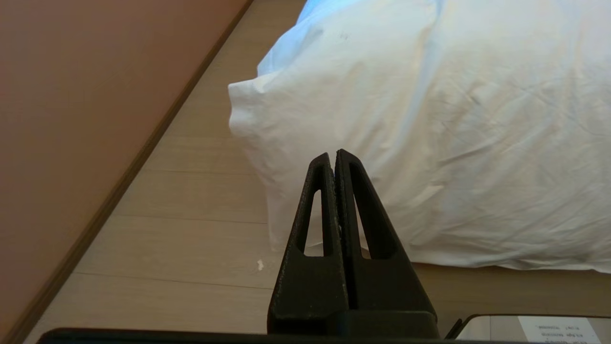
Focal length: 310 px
farther-by pixel column 164, row 98 vs pixel column 115, row 37 (centimetres) = 24.8
distance from pixel column 66, row 37 to pixel column 67, row 39 (centimetres) = 0.6
distance from camera to pixel column 66, row 37 (centimetres) = 85.6
pixel column 158, row 155/pixel column 490, row 19 closer to camera = pixel column 490, row 19
which nearer pixel column 389, row 180 vs pixel column 67, row 39 = pixel column 389, row 180
straight-line distance pixel column 164, row 98 to pixel column 490, row 19 (centimetres) = 119.4
